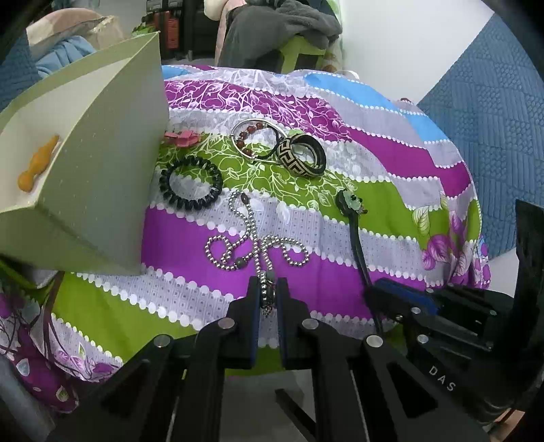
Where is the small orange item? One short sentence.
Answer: It is inside the pale green box.
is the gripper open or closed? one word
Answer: Closed
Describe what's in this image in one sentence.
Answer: A black robot gripper reaches over a purple, green and grey patterned cloth with a beaded chain, bracelets and other small accessories on it, beside a pale green open box.
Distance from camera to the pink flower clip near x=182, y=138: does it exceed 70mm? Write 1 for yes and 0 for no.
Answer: 1
